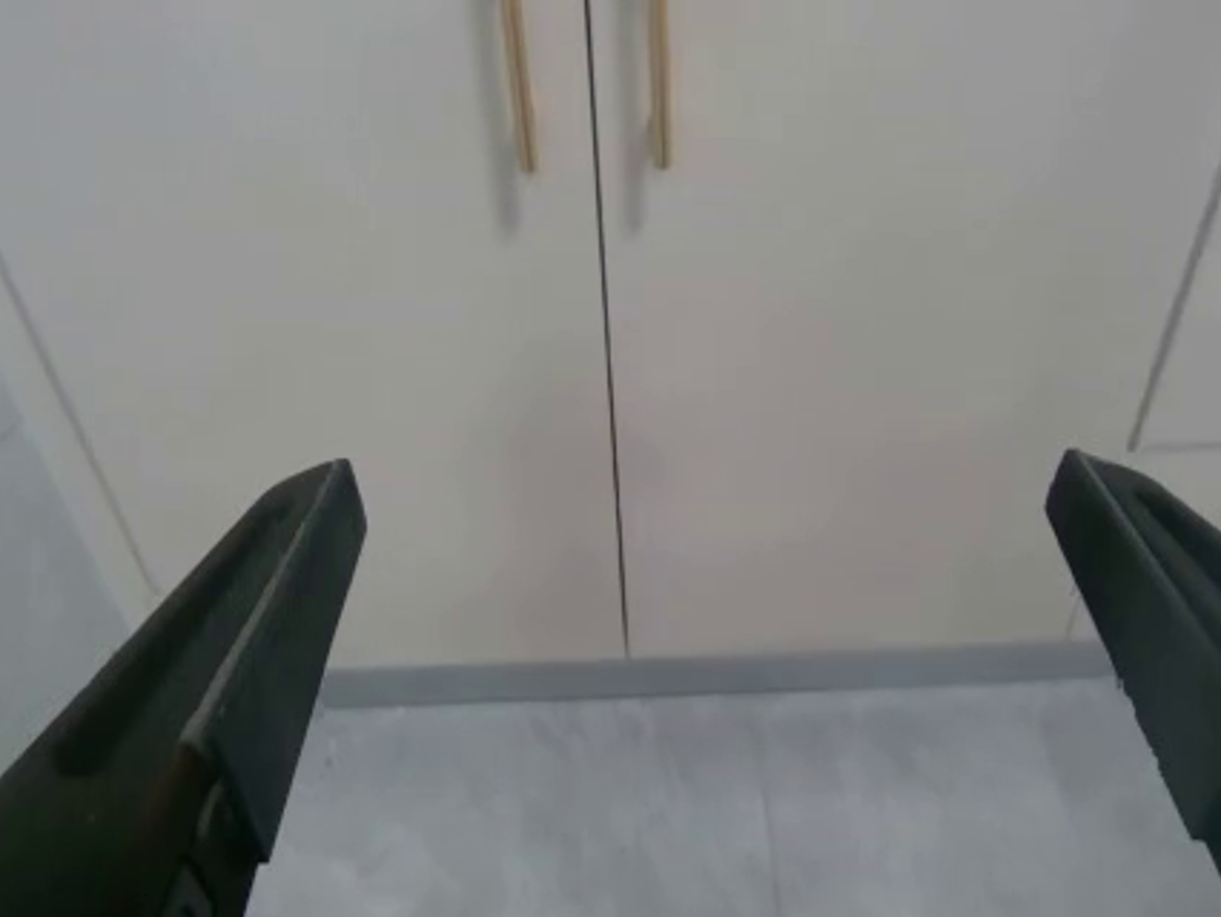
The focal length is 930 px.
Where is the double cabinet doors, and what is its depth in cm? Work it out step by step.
Pixel: (878, 316)
Edges: (35, 332), (1159, 332)
Apparent size = 1159 - 35 = 1124 px
Actual size: about 81.0 cm
Depth = focal length * actual size / apparent size = 930 * 81.0 / 1124 = 67.0 cm
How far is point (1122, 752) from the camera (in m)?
0.909
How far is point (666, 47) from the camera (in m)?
0.546
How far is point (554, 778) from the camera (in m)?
0.918
